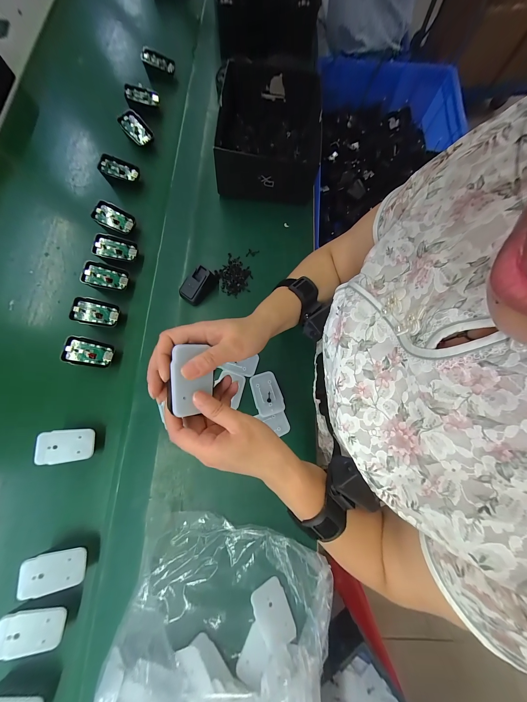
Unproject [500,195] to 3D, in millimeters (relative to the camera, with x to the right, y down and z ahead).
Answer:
(163, -107, 165)

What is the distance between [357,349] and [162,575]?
0.390m

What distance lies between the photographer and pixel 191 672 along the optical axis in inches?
11.28

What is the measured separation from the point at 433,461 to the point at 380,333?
0.113 meters

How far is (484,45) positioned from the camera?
0.900 meters

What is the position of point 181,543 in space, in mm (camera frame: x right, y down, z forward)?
(-113, 268, 333)

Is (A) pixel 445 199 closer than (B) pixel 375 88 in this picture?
Yes

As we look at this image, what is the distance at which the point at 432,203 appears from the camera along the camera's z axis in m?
0.198

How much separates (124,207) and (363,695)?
1097 mm

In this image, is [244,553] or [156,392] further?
[244,553]

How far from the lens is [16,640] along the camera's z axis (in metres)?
0.282

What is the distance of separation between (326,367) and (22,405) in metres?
0.704

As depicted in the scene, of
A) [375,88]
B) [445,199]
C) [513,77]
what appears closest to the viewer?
[445,199]

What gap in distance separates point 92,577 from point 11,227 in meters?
0.703

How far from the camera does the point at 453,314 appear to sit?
165 mm

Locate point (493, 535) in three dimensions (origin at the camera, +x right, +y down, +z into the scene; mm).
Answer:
(138, 111, 144)

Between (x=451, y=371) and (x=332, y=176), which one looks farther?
(x=332, y=176)

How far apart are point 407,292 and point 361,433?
0.133 metres

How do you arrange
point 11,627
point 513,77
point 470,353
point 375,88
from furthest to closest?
point 513,77 → point 375,88 → point 11,627 → point 470,353

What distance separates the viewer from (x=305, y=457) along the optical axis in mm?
447

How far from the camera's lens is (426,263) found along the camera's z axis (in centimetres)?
19.3

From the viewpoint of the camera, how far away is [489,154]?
16.7 centimetres

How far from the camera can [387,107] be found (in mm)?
653
